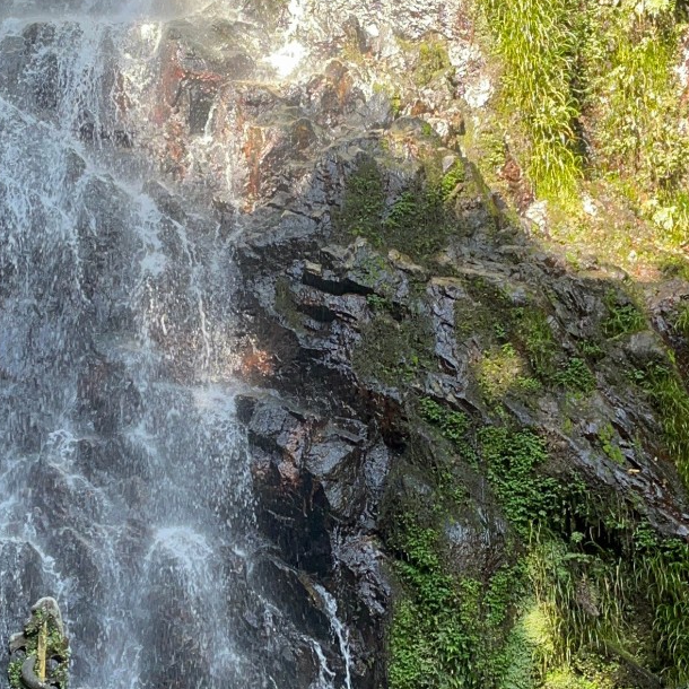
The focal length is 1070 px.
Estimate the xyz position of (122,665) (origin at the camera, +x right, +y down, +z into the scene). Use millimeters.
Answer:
(-2050, 2971, 9840)

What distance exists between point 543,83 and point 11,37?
6812 millimetres

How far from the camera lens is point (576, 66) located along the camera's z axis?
1277cm

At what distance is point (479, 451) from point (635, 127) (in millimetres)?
4557

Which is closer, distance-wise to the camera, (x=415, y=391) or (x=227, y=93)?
(x=415, y=391)

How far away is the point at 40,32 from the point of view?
14031mm

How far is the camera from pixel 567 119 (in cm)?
1231

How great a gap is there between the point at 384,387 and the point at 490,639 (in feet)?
8.72

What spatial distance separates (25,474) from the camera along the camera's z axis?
10747 millimetres

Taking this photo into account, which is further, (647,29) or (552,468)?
(647,29)

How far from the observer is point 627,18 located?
12.6 m

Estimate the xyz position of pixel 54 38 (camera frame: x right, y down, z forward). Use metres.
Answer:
(-3.75, -3.96, 13.97)

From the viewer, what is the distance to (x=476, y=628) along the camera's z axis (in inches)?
365

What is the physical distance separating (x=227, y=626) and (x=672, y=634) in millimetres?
4077

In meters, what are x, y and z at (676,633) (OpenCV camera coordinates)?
(2.83, 2.46, 8.98)

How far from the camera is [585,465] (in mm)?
9750

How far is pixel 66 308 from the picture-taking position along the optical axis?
11903 mm

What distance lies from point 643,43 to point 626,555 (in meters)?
6.22

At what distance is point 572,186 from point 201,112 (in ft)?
14.9

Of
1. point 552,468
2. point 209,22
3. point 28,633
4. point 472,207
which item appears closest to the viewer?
point 28,633

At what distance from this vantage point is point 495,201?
12001mm

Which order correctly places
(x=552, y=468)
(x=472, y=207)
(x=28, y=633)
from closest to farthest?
(x=28, y=633), (x=552, y=468), (x=472, y=207)

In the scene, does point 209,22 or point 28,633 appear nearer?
point 28,633
